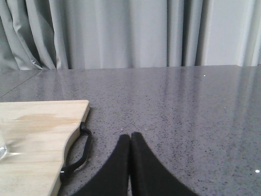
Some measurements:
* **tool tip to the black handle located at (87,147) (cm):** 15.8
